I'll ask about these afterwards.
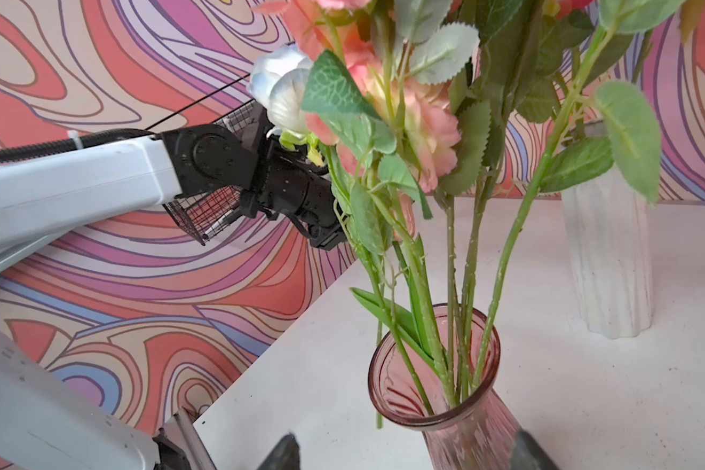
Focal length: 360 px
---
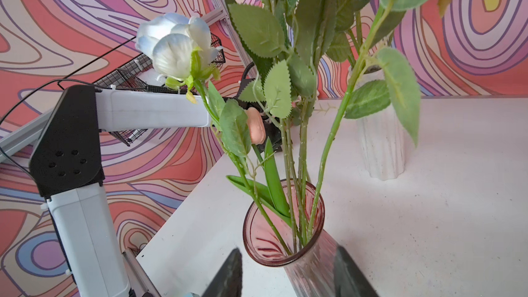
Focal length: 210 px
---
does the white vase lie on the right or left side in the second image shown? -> Right.
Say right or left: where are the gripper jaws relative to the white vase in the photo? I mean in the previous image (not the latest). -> Left.
